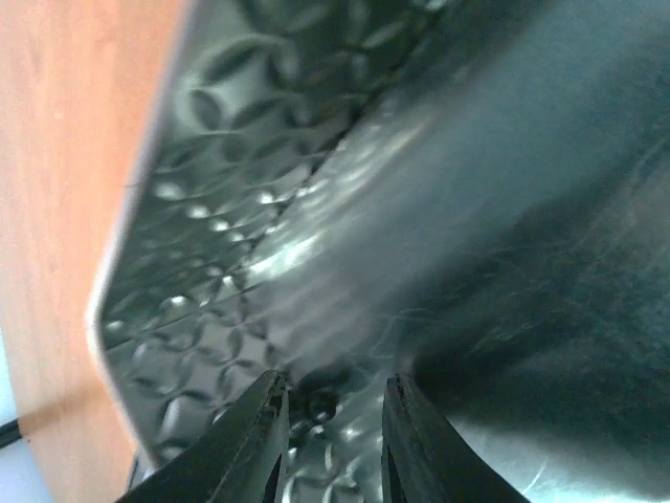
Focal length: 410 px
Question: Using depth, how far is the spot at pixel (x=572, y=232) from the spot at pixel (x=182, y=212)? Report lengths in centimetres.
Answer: 7.0cm.

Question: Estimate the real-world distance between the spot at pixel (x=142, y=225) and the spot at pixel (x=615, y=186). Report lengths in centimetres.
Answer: 8.0cm.

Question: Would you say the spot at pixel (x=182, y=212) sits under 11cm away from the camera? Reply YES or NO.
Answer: YES.

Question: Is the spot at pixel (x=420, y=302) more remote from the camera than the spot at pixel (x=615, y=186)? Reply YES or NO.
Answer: YES.

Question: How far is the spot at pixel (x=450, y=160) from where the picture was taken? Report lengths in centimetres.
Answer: 7.8cm.

